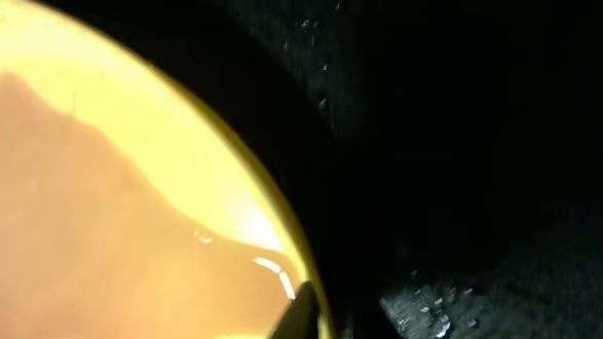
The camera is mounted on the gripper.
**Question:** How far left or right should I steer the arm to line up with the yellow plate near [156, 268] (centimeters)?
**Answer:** 5.3 to the left

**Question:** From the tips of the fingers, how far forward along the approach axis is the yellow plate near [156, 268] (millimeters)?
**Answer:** 12

